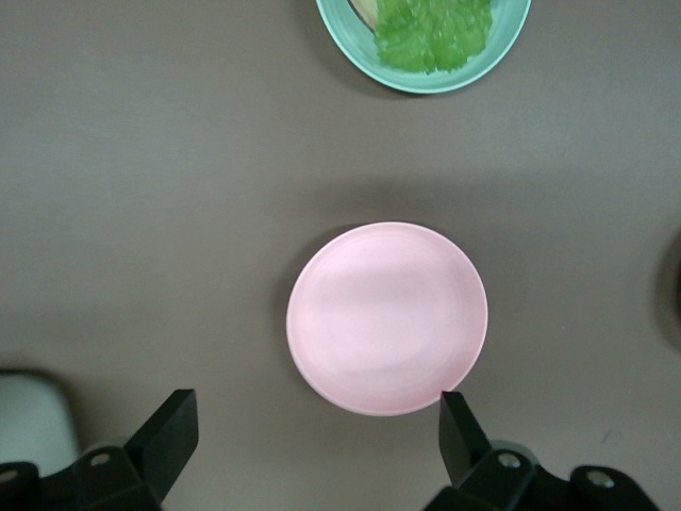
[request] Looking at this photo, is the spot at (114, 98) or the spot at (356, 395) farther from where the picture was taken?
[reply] The spot at (356, 395) is farther.
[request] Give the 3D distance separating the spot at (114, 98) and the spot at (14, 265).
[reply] Just about 17.6 cm.
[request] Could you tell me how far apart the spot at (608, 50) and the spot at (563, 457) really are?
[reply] Close to 46.5 cm.
